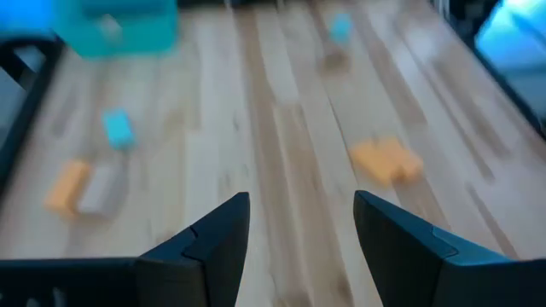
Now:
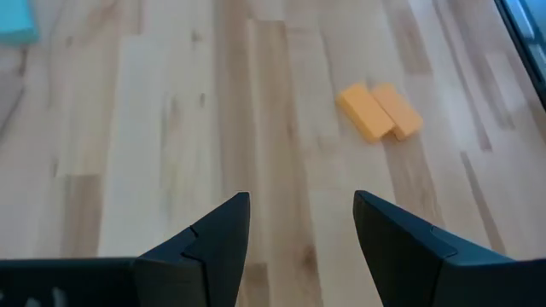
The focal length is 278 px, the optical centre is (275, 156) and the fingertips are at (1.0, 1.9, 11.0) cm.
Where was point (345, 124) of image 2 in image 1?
[361, 175]
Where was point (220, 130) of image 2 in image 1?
[261, 190]
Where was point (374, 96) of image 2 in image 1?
[379, 148]
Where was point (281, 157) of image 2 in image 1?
[311, 205]
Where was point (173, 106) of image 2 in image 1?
[226, 178]
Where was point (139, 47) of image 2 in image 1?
[199, 139]
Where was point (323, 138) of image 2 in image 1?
[342, 186]
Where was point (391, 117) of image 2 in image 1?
[394, 161]
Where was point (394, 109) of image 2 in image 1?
[396, 154]
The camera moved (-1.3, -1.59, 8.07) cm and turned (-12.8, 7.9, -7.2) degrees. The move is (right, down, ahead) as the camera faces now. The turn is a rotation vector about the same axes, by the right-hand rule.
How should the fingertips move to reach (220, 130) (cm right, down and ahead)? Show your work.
Match in image 1: (261, 190)
Lens distortion: small
Corrected for the turn = (261, 190) rotated by (12.8, -7.9, 7.2) degrees = (222, 123)
Disparity in y = 123 - 130 = -7 px, too small to triangulate
Depth by eye: about 26.6 cm
Right of the camera = (x - centre x) * depth / focal length = (220 - 275) * 26.6 / 278 = -5.3 cm
Down from the camera = (y - centre y) * depth / focal length = (130 - 156) * 26.6 / 278 = -2.5 cm
From the fingertips = (right, down, depth) - fingertips = (-5.3, -2.5, 26.6) - (1.0, 1.9, 11.0) = (-6.3, -4.4, 15.6) cm
Is that point where the fingertips would close? no
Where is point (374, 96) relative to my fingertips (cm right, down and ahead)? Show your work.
Match in image 1: (379, 148)
Lens distortion: small
Corrected for the turn = (379, 148) rotated by (12.8, -7.9, 7.2) degrees = (343, 97)
Disparity in x = 343 - 374 = -31 px
Pixels from centre = 343 - 275 = 68 px
Depth = (focal length * move right - pixels from centre * move ahead) / disparity = (278 * (-1.3) - 68 * 8.07) / (-31) = (-361.4 - 548.76) / (-31) = -910.16 / (-31) = 29.4 cm
Right of the camera = (x - centre x) * depth / focal length = (374 - 275) * 29.4 / 278 = 10.5 cm
Down from the camera = (y - centre y) * depth / focal length = (96 - 156) * 29.4 / 278 = -6.3 cm
From the fingertips = (right, down, depth) - fingertips = (10.5, -6.3, 29.4) - (1.0, 1.9, 11.0) = (9.5, -8.2, 18.4) cm
Is that point where the fingertips would close? no
